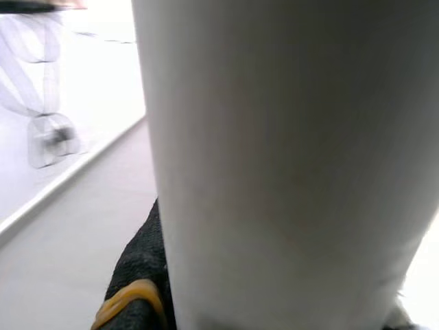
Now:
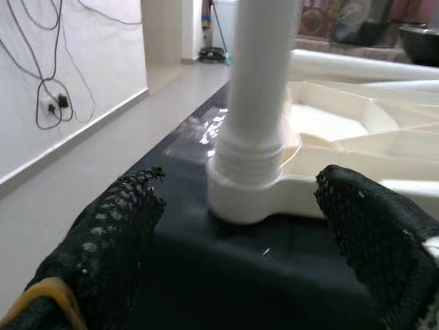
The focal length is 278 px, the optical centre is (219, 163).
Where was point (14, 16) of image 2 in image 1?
out of view
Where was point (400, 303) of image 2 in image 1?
on the gripper
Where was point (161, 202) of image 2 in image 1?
on the gripper
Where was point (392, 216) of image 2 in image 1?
on the gripper
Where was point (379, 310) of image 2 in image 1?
on the gripper
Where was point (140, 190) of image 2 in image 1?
on the gripper
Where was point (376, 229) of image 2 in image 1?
on the gripper
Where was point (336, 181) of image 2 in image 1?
on the gripper
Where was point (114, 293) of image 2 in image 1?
on the gripper
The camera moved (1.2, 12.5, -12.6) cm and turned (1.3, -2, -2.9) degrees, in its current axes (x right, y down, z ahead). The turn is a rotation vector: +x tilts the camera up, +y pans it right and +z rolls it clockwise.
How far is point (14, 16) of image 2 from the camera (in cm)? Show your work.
In image 1: out of view, so can't triangulate
Estimated depth ≈ 110.8 cm
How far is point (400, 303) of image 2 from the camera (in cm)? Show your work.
In image 1: it moves with the camera, so can't triangulate
Estimated depth ≈ 6.3 cm
